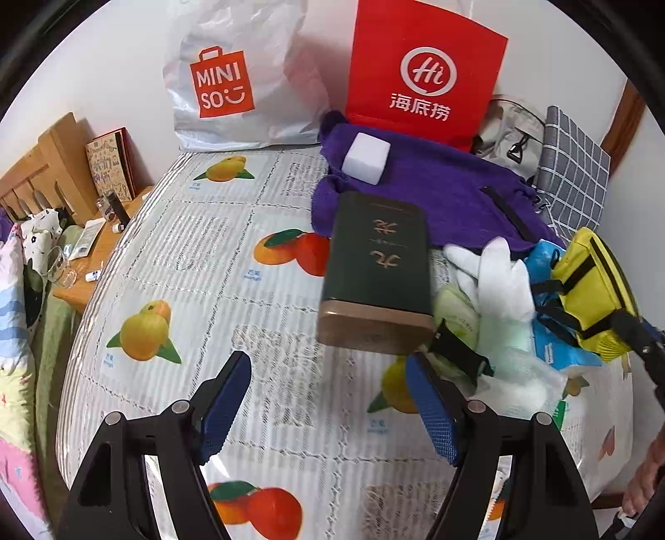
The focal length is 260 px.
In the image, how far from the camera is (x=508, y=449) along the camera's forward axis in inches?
2.20

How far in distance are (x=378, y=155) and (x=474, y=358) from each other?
266 mm

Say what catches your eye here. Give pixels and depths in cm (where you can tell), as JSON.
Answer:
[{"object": "fruit-print tablecloth", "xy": [200, 266], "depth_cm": 23.5}, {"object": "white Miniso bag", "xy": [233, 83], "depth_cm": 22.1}, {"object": "purple towel", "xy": [441, 187], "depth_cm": 33.0}, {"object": "white glove", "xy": [499, 274], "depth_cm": 19.8}, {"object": "red paper bag", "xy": [424, 71]}, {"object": "dark green box", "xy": [376, 266], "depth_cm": 17.4}]

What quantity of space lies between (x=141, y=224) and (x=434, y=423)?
35.8cm

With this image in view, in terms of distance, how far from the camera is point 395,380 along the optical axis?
0.644 feet

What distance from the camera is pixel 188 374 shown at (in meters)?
0.182

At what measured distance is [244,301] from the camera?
0.221 metres

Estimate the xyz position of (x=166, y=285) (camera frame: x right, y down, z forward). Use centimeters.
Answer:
(-16.3, -0.3, 22.0)

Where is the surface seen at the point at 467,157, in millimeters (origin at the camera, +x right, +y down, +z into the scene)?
(240, -226, 350)

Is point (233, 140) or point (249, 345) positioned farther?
point (233, 140)

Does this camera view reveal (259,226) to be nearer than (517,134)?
Yes

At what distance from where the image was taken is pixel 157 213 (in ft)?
0.877

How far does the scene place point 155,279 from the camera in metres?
0.222

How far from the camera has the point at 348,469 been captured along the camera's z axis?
15.7 centimetres

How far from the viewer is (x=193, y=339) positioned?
19.8 cm

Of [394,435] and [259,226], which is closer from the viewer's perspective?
[394,435]

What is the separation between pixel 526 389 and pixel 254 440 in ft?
0.776

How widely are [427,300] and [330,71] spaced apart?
1.305 feet
